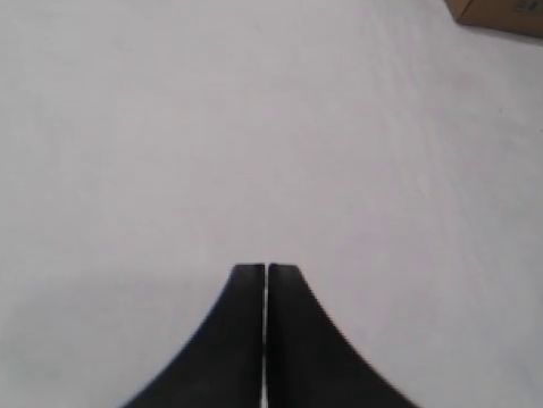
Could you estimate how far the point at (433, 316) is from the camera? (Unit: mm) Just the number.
263
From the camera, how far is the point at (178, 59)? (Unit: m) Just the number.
0.337
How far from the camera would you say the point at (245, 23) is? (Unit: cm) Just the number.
37.9
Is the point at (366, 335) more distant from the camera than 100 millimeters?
yes
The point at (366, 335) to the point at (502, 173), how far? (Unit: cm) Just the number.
15.5
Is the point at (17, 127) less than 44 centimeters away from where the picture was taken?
yes
